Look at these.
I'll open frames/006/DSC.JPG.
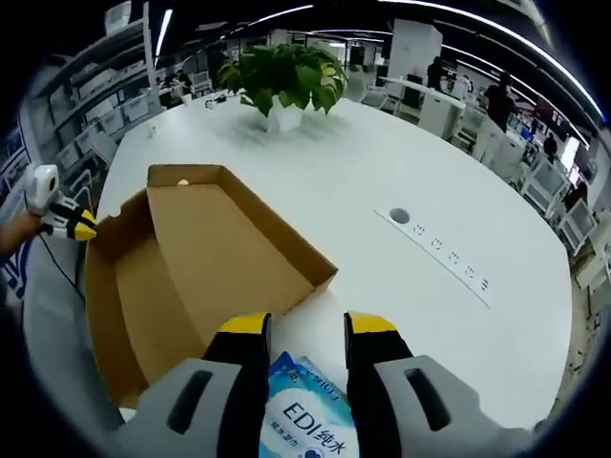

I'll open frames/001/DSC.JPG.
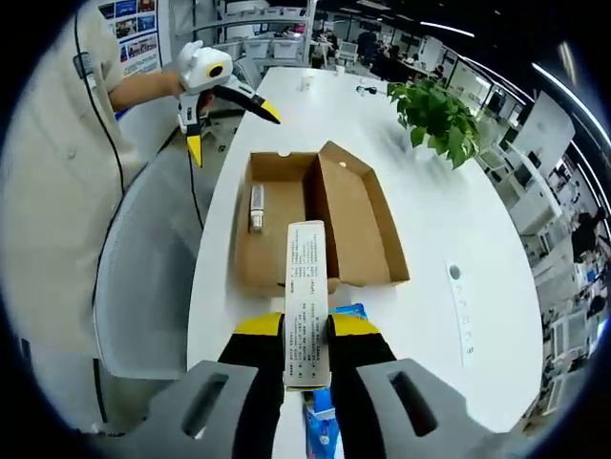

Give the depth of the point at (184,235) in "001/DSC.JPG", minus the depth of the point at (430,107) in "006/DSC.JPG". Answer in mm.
-1665 millimetres
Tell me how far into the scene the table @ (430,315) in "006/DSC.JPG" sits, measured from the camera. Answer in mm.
218 millimetres
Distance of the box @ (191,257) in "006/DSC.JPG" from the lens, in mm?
195 millimetres
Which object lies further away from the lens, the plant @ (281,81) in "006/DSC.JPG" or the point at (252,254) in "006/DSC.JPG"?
the plant @ (281,81) in "006/DSC.JPG"
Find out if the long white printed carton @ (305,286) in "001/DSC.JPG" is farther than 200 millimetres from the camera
no
